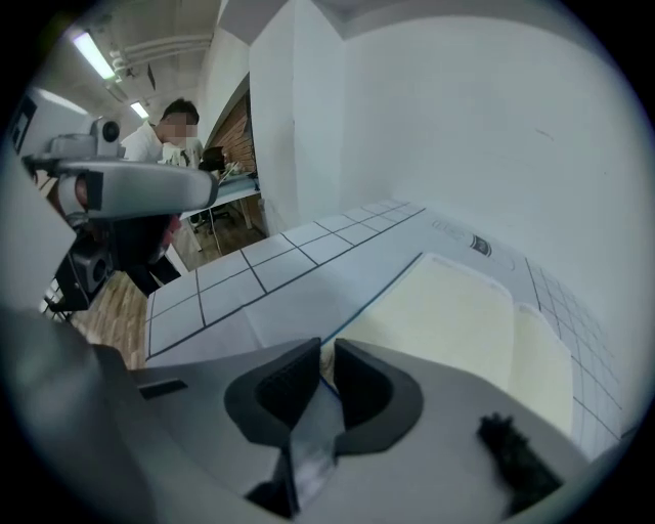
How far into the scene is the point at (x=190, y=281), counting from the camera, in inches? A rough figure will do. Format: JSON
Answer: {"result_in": 6}
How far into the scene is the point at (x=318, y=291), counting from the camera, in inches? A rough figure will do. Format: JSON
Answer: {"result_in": 6}
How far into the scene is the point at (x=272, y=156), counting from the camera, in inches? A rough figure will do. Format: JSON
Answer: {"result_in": 20}
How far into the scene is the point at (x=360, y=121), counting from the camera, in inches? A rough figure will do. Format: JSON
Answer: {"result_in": 15}
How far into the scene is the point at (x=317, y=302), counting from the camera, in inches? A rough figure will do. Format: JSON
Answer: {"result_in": 6}
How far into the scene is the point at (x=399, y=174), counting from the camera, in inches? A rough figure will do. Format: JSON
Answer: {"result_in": 16}
